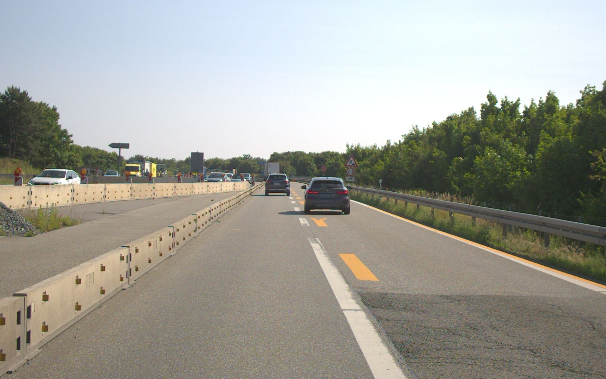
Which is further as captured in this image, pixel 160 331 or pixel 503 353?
pixel 160 331

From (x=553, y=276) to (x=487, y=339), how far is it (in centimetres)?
735

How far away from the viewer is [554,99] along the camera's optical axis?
164 ft

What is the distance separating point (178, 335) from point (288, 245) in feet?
42.1

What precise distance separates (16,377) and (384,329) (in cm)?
403

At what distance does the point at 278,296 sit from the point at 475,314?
2531mm

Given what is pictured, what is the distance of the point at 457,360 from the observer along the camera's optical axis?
902 centimetres

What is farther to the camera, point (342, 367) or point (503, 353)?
point (503, 353)

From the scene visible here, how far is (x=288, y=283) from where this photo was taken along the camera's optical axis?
14971mm

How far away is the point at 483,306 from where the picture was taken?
12940 mm

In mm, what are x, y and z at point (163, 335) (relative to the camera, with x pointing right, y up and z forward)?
(-1266, -1371, 9994)

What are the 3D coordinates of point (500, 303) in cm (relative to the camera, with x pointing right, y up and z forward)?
(246, -143, 1331)

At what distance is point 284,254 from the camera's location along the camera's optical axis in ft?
67.4

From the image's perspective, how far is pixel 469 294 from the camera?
14.2m

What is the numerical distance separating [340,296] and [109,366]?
542 centimetres

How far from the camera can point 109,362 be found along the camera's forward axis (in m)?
8.43

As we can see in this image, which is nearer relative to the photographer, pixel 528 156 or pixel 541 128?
pixel 528 156

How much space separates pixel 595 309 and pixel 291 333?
453cm

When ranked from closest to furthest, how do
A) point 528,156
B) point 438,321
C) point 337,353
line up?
point 337,353, point 438,321, point 528,156

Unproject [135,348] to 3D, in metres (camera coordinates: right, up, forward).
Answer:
(-1.42, -1.38, 9.25)

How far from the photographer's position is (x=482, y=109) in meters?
70.1

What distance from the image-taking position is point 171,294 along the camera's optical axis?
43.8 feet

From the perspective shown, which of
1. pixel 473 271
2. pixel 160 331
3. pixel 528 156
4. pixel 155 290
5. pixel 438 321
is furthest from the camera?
pixel 528 156
